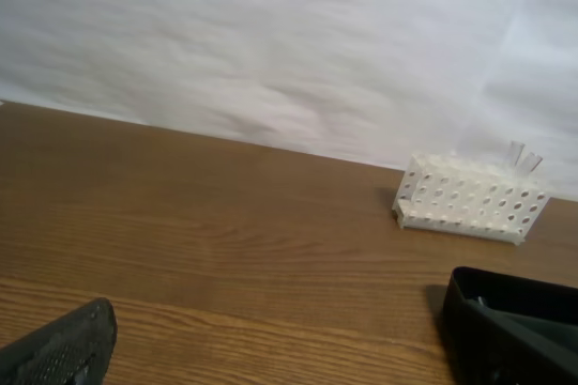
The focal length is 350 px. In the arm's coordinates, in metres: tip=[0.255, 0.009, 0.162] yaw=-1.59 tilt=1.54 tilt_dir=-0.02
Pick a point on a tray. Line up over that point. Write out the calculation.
Tray: pixel (546, 294)
Going straight down, the gripper lands: below the image
Gap right in the image ≈ 0.280 m
Gap up in the image ≈ 0.206 m
Image right, in the arm's axes = (cos(yaw), sin(yaw)) = (cos(-1.59), sin(-1.59)) = (-0.019, -1.000)
Image up, in the arm's axes = (-sin(yaw), cos(yaw)) = (1.000, -0.019)
Move = gap right × image right + gap up × image up = 0.280 × (-0.019, -1.000) + 0.206 × (1.000, -0.019) = (0.201, -0.284) m
Goal = tip + move = (0.255, 0.009) + (0.201, -0.284) = (0.456, -0.275) m
Length of the move = √(0.201² + (-0.284)²) = 0.348 m
Already lined up (within 0.02 m)? 0.348 ≥ 0.02, so no
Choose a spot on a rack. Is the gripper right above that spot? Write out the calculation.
Rack: pixel (469, 197)
Going straight down, the gripper lands: below the image
Gap right in the image ≈ 0.247 m
Gap up in the image ≈ 0.350 m
Image right, in the arm's axes = (cos(yaw), sin(yaw)) = (cos(-1.59), sin(-1.59)) = (-0.019, -1.000)
Image up, in the arm's axes = (-sin(yaw), cos(yaw)) = (1.000, -0.019)
Move = gap right × image right + gap up × image up = 0.247 × (-0.019, -1.000) + 0.350 × (1.000, -0.019) = (0.345, -0.254) m
Goal = tip + move = (0.255, 0.009) + (0.345, -0.254) = (0.600, -0.245) m
Length of the move = √(0.345² + (-0.254)²) = 0.428 m
Lined up (within 0.02 m)? 0.428 ≥ 0.02, so no
